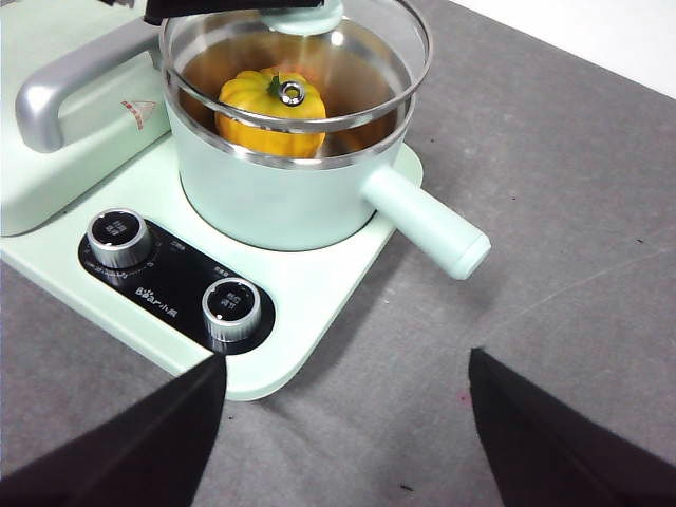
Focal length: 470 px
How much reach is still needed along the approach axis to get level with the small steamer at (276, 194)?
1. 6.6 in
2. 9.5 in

1.

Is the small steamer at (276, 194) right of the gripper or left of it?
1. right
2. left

2.

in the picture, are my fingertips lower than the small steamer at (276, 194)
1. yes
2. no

1.

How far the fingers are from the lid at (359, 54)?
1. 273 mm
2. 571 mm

1.

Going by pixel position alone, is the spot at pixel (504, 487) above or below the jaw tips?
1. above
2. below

2.

